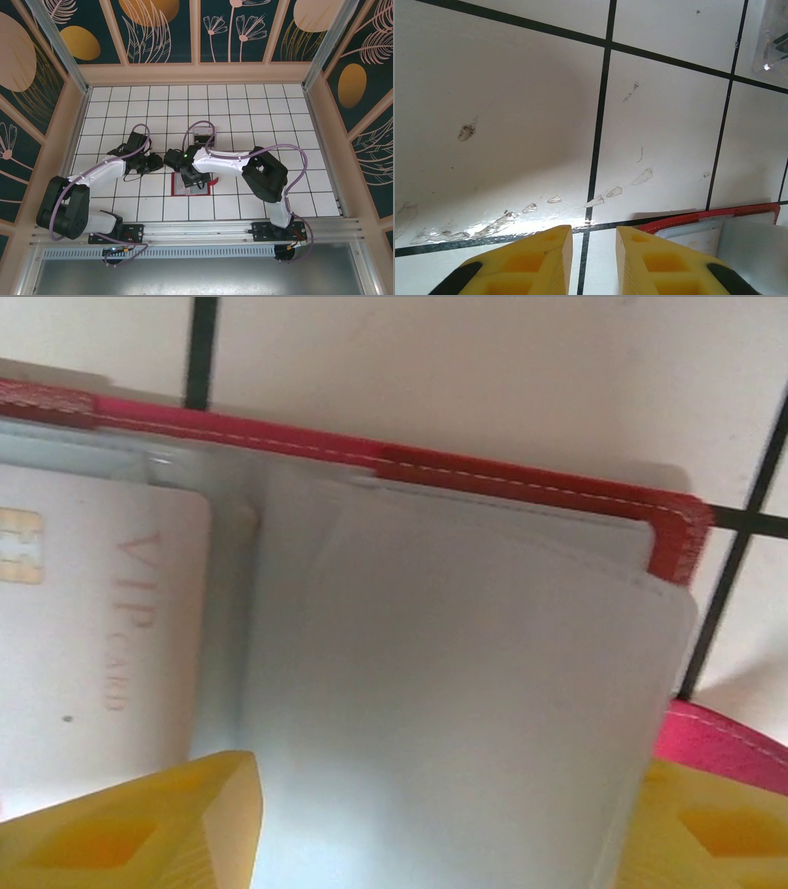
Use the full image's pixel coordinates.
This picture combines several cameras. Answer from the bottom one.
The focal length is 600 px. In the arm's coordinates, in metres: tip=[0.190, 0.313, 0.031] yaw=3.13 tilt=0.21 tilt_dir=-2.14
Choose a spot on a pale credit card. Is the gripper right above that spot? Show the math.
Pale credit card: at (59, 631)
Where the gripper would land: (412, 771)
Offset right in the image ≈ -0.053 m
Offset up in the image ≈ 0.024 m
Image right, in the arm's axes = (cos(yaw), sin(yaw)) = (cos(3.13), sin(3.13)) = (-1.000, 0.012)
Image up, in the arm's axes = (-sin(yaw), cos(yaw)) = (-0.012, -1.000)
Move = offset right * image right + offset up * image up = -0.053 * (-1.000, 0.012) + 0.024 * (-0.012, -1.000) = (0.053, -0.025) m
Goal = tip + move = (0.190, 0.313) + (0.053, -0.025) = (0.243, 0.288) m
Distance to move = sqrt(0.053^2 + (-0.025)^2) = 0.059 m
Lined up (within 0.02 m)? 0.059 >= 0.02, so no
